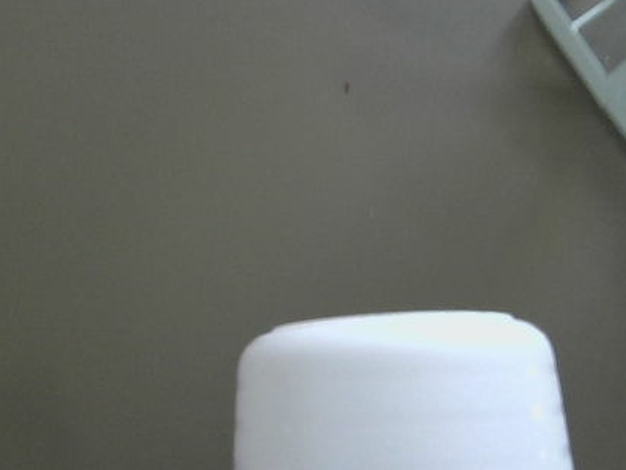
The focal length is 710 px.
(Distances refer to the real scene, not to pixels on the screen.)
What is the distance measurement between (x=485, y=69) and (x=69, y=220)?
0.210m

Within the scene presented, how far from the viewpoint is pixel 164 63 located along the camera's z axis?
0.340 metres

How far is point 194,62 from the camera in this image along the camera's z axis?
0.341 meters

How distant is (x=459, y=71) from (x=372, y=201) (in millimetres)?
82

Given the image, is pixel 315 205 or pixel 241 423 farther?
pixel 315 205

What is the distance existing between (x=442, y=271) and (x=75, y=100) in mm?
186

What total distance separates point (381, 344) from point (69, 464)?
0.234 m

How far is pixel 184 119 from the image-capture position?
1.098ft

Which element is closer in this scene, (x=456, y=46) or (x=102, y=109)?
(x=102, y=109)

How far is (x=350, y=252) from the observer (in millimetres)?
328

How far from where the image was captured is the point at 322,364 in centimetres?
10.8

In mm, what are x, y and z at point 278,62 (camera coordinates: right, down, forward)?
(-16, -83, 344)

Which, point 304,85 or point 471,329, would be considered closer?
point 471,329

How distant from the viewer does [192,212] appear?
326 millimetres

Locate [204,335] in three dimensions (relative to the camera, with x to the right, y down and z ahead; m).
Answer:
(-0.047, 0.044, 0.315)

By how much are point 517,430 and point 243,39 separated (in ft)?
0.910

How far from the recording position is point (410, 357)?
106mm

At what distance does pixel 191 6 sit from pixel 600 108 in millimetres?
208

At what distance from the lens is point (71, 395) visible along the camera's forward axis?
30.5 centimetres

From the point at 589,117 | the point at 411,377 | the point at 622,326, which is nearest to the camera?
the point at 411,377

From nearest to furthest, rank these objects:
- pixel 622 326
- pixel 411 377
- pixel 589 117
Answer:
pixel 411 377, pixel 622 326, pixel 589 117

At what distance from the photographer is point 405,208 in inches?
13.19

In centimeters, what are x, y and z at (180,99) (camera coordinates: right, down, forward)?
(-6.2, -6.3, 33.7)
